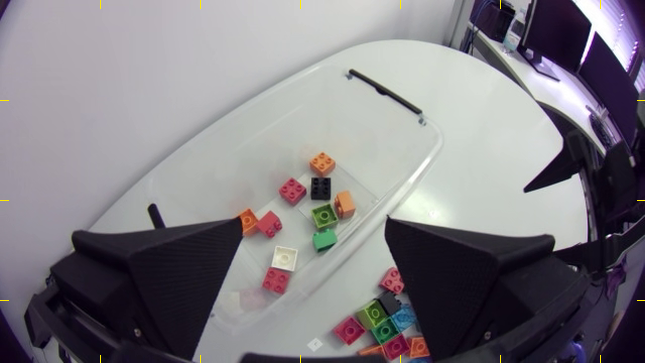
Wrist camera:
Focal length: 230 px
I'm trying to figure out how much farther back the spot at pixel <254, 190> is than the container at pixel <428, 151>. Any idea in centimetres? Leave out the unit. 12.1
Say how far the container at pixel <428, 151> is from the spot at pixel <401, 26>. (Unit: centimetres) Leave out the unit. 85.9
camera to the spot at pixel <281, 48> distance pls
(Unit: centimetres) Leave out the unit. 50.0
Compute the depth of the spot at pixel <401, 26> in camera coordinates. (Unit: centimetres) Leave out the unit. 79.0
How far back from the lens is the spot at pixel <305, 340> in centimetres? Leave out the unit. 25.0
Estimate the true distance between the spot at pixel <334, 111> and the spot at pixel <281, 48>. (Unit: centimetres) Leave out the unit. 28.3
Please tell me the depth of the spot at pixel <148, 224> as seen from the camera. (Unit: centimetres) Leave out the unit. 34.6
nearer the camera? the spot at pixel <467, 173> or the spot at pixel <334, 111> spot at pixel <334, 111>
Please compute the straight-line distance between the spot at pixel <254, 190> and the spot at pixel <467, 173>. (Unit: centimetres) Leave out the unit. 40.2
